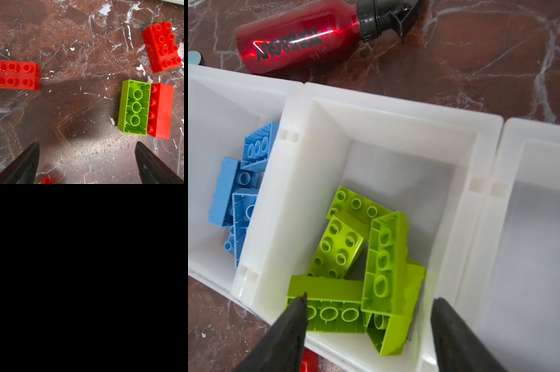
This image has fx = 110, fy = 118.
Measured against the claw, the upside-down green lego at pixel (134, 108) lies right.
The forward offset of the upside-down green lego at pixel (134, 108) from the gripper's fingertips along the gripper's axis is 0.057m.
